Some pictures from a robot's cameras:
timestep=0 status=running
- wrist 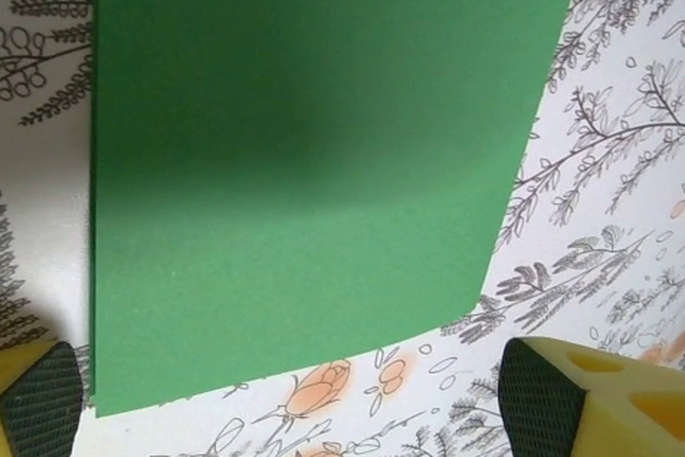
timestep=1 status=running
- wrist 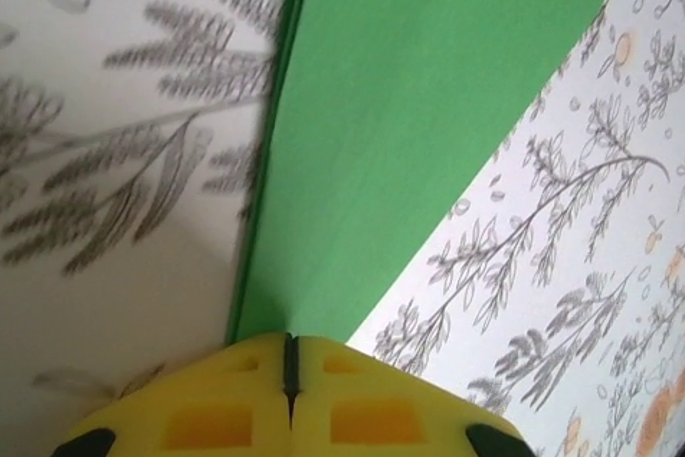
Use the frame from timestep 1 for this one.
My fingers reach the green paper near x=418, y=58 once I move 2.3 cm to the right, 4.4 cm up and 2.9 cm forward.
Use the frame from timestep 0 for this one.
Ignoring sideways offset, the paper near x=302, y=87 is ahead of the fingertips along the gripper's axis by 2.3 cm.
